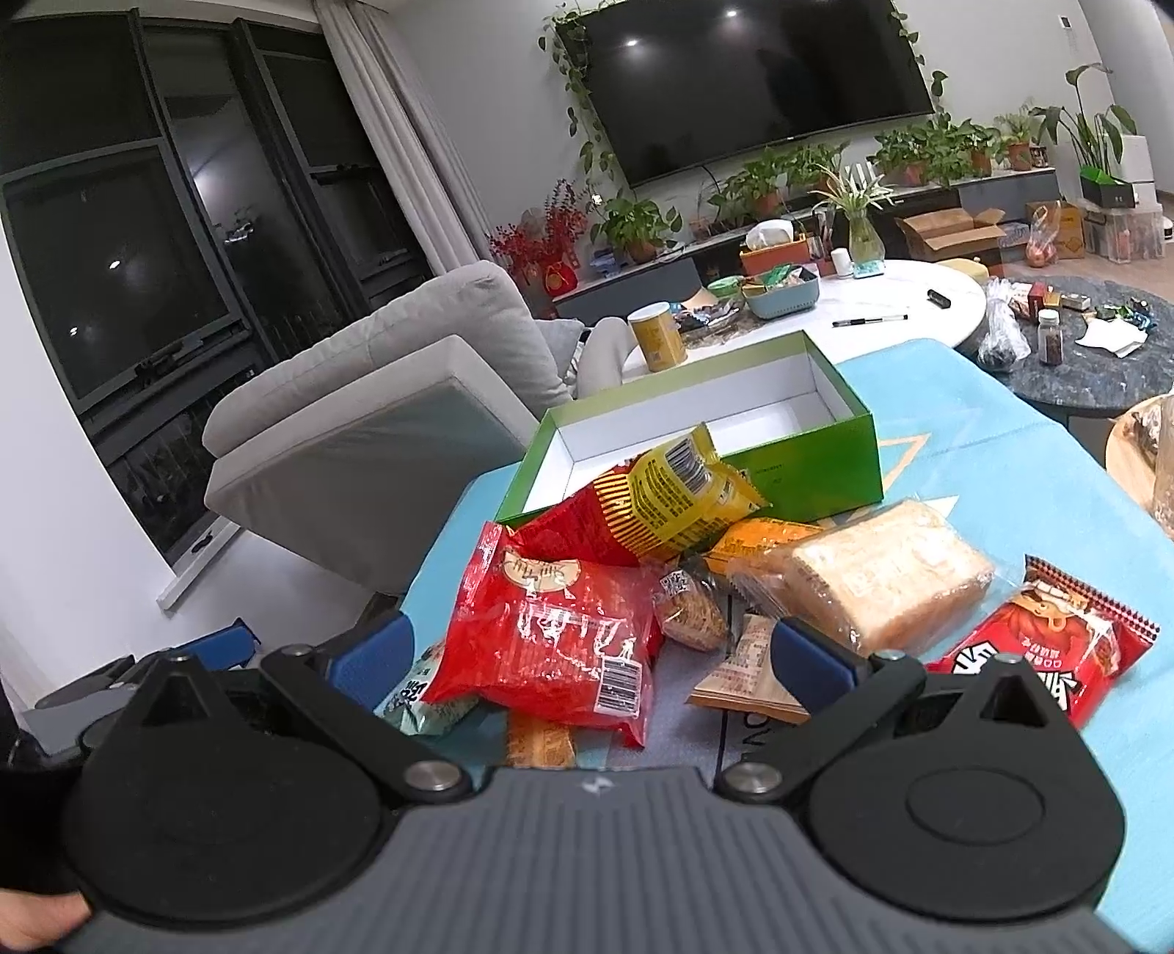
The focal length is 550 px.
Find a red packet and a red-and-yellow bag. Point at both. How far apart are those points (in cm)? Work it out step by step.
Red packet: pixel (1043, 639), depth ≈ 17.7 cm
Red-and-yellow bag: pixel (661, 507), depth ≈ 30.9 cm
Offset in the image plane ≈ 17.5 cm
Depth offset = 30.9 − 17.7 = 13.2 cm
Total distance = √(offset in the image plane² + depth offset²) = √(17.5² + 13.2²) = 21.9 cm
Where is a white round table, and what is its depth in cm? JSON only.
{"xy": [881, 309], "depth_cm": 87.4}
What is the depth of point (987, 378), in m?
0.403
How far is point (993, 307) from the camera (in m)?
0.738
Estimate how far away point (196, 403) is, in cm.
110.5
